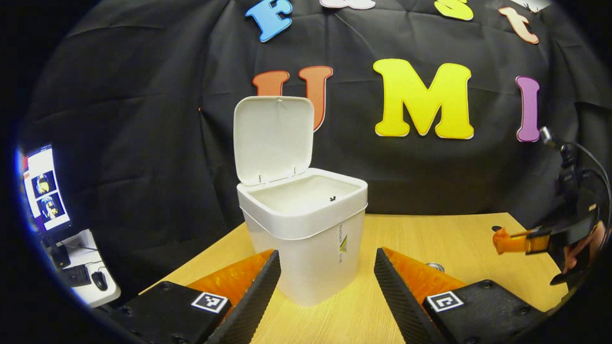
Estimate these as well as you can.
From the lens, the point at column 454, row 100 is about 0.473 meters away.
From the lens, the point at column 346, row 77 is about 0.586 meters away.
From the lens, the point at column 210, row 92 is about 0.738 meters away.
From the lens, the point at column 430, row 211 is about 0.617 meters away.
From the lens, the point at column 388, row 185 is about 0.631 meters away.
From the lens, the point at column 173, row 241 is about 0.738 meters away.
